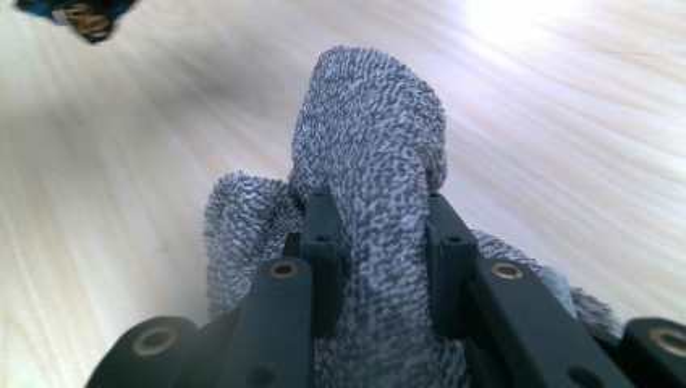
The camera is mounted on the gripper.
[request] Say the depth of pixel (96,198). Answer in mm.
[reply] 206 millimetres
[request] Estimate how far from the lens pixel (86,128) is. Answer in mm.
[reply] 240 millimetres
[request] Find the depth of pixel (474,215). Answer in mm.
[reply] 163 millimetres
[request] pixel (112,49) further from lens than pixel (326,206)
[reply] Yes
[request] Measure how far pixel (326,206) and pixel (502,123) are from each other. Answer in mm.
[reply] 139 millimetres
[request] At what distance from the camera does pixel (626,28) appear, in mm?
[reply] 206 millimetres
[request] Estimate the camera's range to pixel (502,123). Answer in mm.
[reply] 186 millimetres
[request] Between pixel (474,215) and pixel (86,128), what's the distance, in mm?
[reply] 255 millimetres
